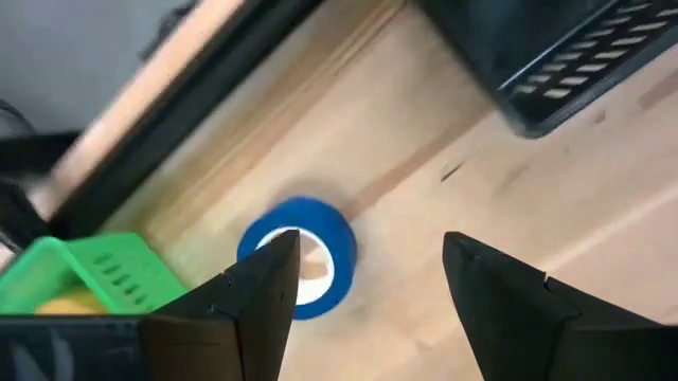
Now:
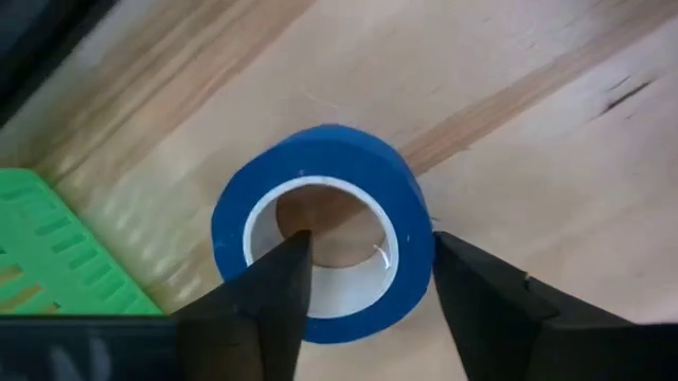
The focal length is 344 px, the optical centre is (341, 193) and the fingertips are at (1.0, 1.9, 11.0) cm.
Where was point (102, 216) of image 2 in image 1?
[172, 257]
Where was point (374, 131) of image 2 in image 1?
[324, 198]
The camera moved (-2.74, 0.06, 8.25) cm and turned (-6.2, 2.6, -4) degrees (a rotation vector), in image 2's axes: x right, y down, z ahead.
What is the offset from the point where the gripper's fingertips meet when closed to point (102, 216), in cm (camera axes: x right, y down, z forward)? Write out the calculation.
In image 1: (172, 257)
Lens distortion: small
With the camera's turn undone = (172, 257) rotated by (6.2, -2.6, 4) degrees = (152, 208)
Parallax in x = 152 − 102 = 50 px
Pixels from centre = 152 − 341 = -189 px
Depth = (focal length × move right − pixels from centre × move ahead) ÷ parallax = (344 × (-2.74) − (-189) × 8.25) ÷ 50 = (-942.56 − (-1559.25)) ÷ 50 = 616.69 ÷ 50 = 12.3 cm
Right of the camera ≈ -8.7 cm
Down from the camera ≈ 0.8 cm
From the fingertips = (right, down, depth) − fingertips = (-8.7, 0.8, 12.3) − (1.0, 1.9, 11.0) = (-9.7, -1.1, 1.3) cm
If I closed now, would that point be between the fingertips? no
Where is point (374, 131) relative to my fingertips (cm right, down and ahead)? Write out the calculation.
In image 1: (324, 198)
Lens distortion: small
With the camera's turn undone = (324, 198) rotated by (6.2, -2.6, 4) degrees = (309, 159)
Parallax in x = 309 − 374 = -65 px
Pixels from centre = 309 − 341 = -32 px
Depth = (focal length × move right − pixels from centre × move ahead) ÷ parallax = (344 × (-2.74) − (-32) × 8.25) ÷ (-65) = (-942.56 − (-264)) ÷ (-65) = -678.56 ÷ (-65) = 10.4 cm
Right of the camera = (x − centre x) × depth ÷ focal length = (374 − 341) × 10.4 ÷ 344 = 1.0 cm
Down from the camera = (y − centre y) × depth ÷ focal length = (131 − 193) × 10.4 ÷ 344 = -1.9 cm
From the fingertips = (right, down, depth) − fingertips = (1.0, -1.9, 10.4) − (1.0, 1.9, 11.0) = (0.0, -3.8, -0.6) cm
If I closed now, would that point be between the fingertips? no
